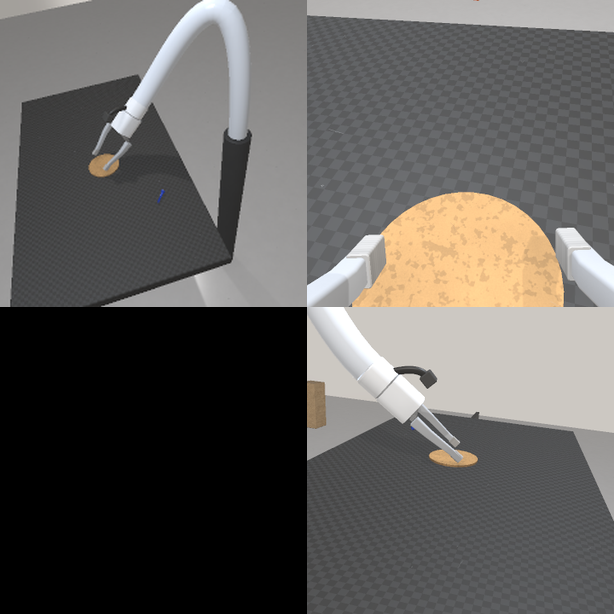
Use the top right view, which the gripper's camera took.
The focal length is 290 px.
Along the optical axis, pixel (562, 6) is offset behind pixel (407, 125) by 80.8 in.
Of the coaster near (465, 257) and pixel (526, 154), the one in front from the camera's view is the coaster near (465, 257).
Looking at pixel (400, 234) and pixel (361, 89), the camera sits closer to pixel (400, 234).
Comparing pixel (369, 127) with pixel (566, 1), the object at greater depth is pixel (566, 1).
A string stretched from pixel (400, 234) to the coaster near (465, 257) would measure 1.5 in.
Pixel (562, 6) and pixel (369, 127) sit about 99.3 in from each other.
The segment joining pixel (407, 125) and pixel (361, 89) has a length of 2.8 in.
